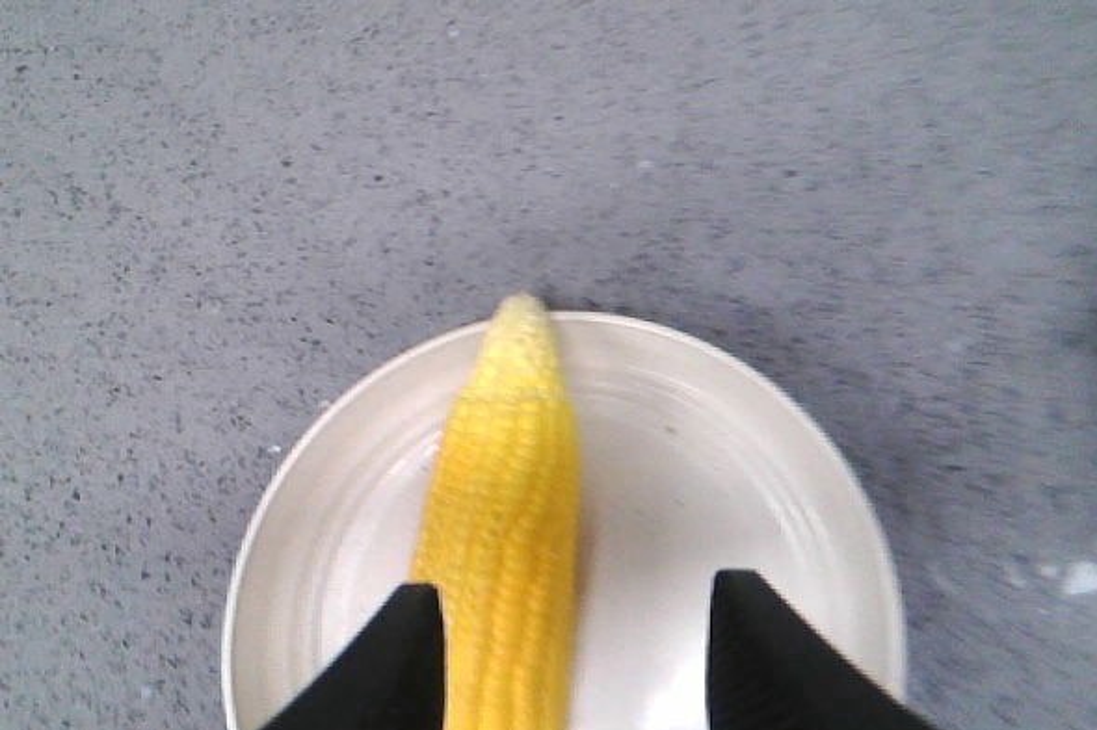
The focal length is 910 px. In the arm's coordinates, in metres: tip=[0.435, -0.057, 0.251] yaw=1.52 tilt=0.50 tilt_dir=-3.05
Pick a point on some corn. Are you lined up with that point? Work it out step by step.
Corn: at (499, 560)
Spot straight below the gripper: (604, 576)
Offset right in the picture ~ -0.026 m
Offset up in the picture ~ 0.007 m
Picture right, in the arm's axes = (cos(yaw), sin(yaw)) = (cos(1.52), sin(1.52)) = (0.051, 0.999)
Picture up, in the arm's axes = (-sin(yaw), cos(yaw)) = (-0.999, 0.051)
Move = offset right * picture right + offset up * picture up = -0.026 * (0.051, 0.999) + 0.007 * (-0.999, 0.051) = (-0.008, -0.026) m
Target = tip + move = (0.435, -0.057) + (-0.008, -0.026) = (0.427, -0.083) m
Length of the move = sqrt((-0.008)**2 + (-0.026)**2) = 0.027 m
Lined up (within 0.02 m)? 0.027 >= 0.02, so no
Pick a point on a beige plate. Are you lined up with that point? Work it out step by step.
Beige plate: at (742, 465)
Spot straight below the gripper: (604, 576)
Offset right in the picture ~ 0.042 m
Offset up in the picture ~ 0.035 m
Picture right, in the arm's axes = (cos(yaw), sin(yaw)) = (cos(1.52), sin(1.52)) = (0.051, 0.999)
Picture up, in the arm's axes = (-sin(yaw), cos(yaw)) = (-0.999, 0.051)
Move = offset right * picture right + offset up * picture up = 0.042 * (0.051, 0.999) + 0.035 * (-0.999, 0.051) = (-0.033, 0.044) m
Target = tip + move = (0.435, -0.057) + (-0.033, 0.044) = (0.402, -0.013) m
Length of the move = sqrt((-0.033)**2 + 0.044**2) = 0.055 m
Lined up (within 0.02 m)? 0.055 >= 0.02, so no
